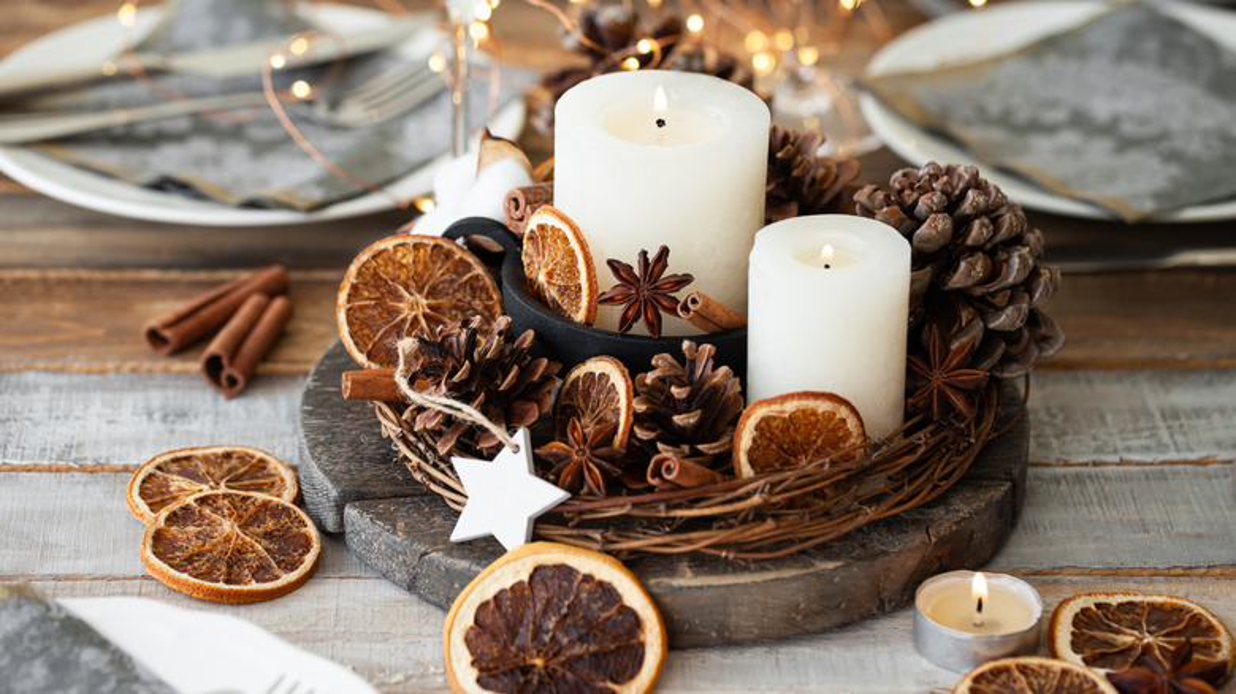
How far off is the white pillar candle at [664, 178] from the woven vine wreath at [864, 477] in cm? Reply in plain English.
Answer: Straight line: 11.7 centimetres.
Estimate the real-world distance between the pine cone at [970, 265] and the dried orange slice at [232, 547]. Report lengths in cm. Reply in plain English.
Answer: About 26.2 centimetres, straight-line.
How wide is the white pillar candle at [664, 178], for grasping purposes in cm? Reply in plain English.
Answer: Approximately 7.3 centimetres.
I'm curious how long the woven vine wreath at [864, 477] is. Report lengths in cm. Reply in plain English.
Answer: I'd say 21.7 centimetres.
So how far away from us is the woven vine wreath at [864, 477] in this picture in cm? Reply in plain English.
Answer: The woven vine wreath at [864, 477] sits about 66.1 centimetres away.
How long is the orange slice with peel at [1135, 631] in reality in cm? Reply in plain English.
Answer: close to 5.7 centimetres
